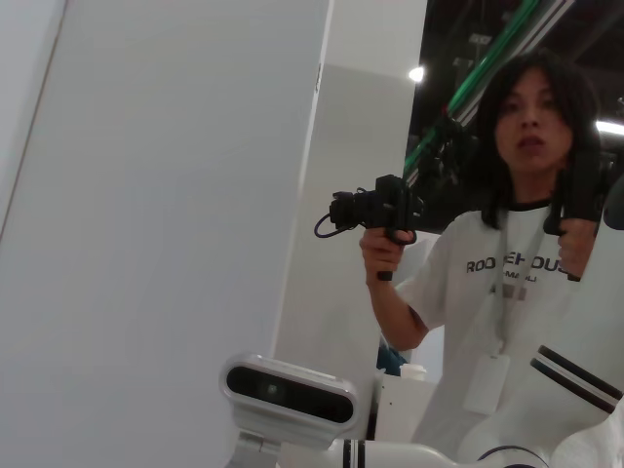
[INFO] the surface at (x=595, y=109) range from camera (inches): 39.9
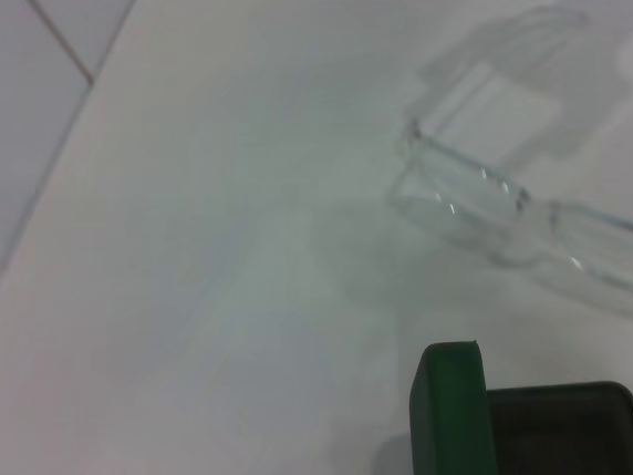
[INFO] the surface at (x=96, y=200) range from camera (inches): 16.4
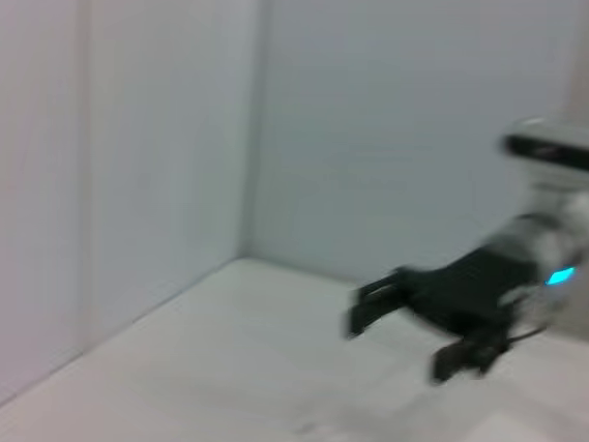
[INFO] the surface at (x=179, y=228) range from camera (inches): 29.7
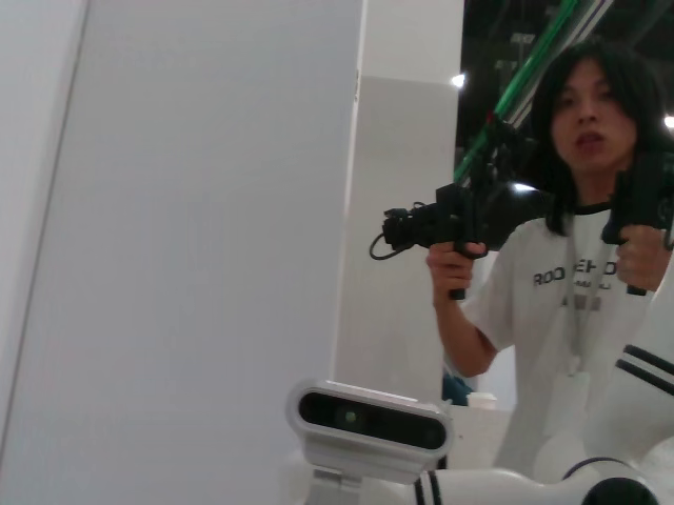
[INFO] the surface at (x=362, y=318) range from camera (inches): 72.2
